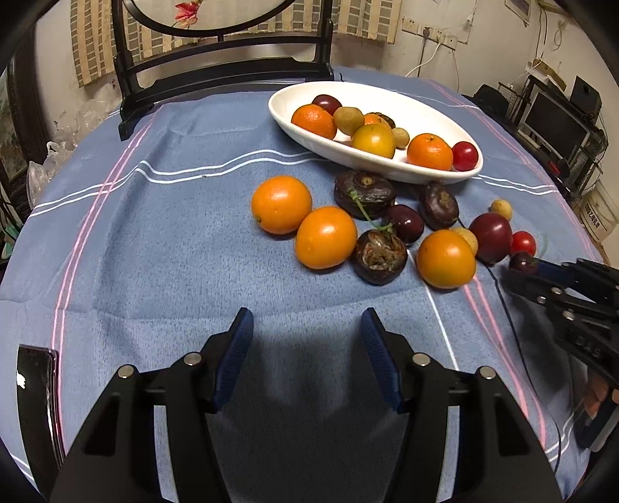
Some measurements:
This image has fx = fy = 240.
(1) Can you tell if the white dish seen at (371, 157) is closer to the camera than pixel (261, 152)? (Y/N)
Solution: Y
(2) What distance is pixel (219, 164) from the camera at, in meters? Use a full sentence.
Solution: In camera coordinates, pixel (219, 164) has a depth of 0.20 m.
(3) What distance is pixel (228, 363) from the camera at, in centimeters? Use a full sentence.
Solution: The distance from the camera to pixel (228, 363) is 8 cm.
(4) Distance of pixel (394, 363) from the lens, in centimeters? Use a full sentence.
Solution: Pixel (394, 363) has a depth from the camera of 7 cm.
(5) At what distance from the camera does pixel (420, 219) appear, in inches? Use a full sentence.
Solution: The depth of pixel (420, 219) is 6 in.
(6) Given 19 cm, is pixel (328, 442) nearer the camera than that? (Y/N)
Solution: Y
